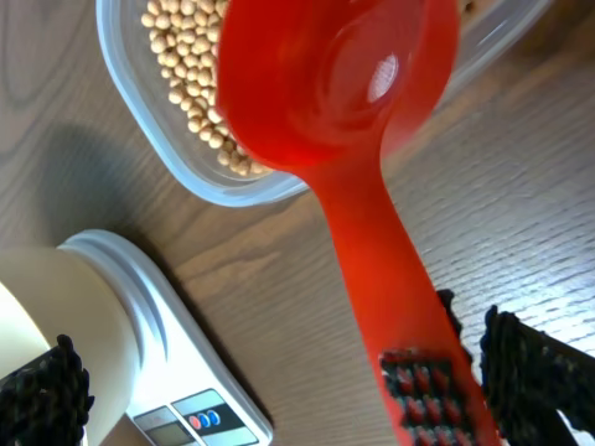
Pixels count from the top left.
| depth of pixel (61, 57) | 11 inches |
| foreground pick, pixel (242, 352) vs pixel (456, 301) | pixel (456, 301) |
| closer: pixel (527, 263) or pixel (74, 119) | pixel (527, 263) |
| Euclidean pixel (242, 352)–pixel (74, 119) | 9 inches |
| range pixel (61, 57) to pixel (347, 390) | 12 inches |
| depth of pixel (347, 390) | 10 inches |
| camera-to-pixel (239, 397) distance | 11 inches |
